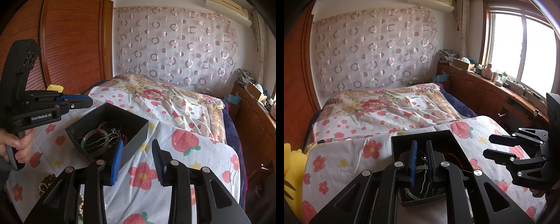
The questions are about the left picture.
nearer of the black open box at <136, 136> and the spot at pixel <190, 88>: the black open box at <136, 136>
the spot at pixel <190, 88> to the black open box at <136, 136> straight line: 1.94 m
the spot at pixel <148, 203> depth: 0.13 m
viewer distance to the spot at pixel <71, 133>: 0.20 m
